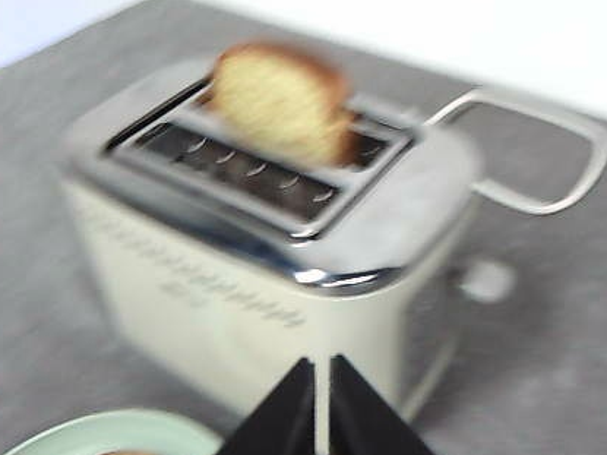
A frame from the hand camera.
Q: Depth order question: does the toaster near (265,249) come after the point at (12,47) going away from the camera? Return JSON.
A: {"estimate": false}
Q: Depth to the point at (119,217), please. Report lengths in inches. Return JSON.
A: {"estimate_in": 15.3}
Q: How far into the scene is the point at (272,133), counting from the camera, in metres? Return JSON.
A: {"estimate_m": 0.414}
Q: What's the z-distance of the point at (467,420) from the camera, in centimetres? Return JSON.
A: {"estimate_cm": 45.9}
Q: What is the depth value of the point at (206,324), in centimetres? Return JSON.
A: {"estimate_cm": 39.8}
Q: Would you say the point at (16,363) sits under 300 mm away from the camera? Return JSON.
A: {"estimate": false}
